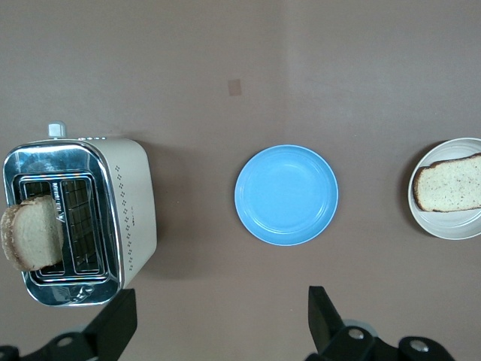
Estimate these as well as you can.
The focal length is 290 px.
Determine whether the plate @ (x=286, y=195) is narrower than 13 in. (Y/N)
Y.
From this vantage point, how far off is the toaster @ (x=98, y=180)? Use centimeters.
40.1 cm.
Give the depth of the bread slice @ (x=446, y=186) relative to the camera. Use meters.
0.552 m.
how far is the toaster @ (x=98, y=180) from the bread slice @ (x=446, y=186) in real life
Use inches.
24.0 in.
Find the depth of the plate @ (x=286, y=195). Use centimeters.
57.5 cm.
